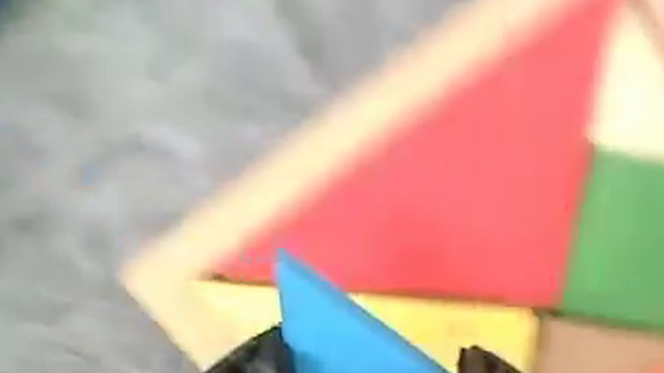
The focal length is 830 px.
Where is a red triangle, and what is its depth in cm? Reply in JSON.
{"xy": [458, 210], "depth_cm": 16.6}
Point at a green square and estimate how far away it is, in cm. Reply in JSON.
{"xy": [655, 223], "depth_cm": 17.5}
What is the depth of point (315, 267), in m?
0.16
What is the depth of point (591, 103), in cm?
16.7
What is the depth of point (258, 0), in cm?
15.9
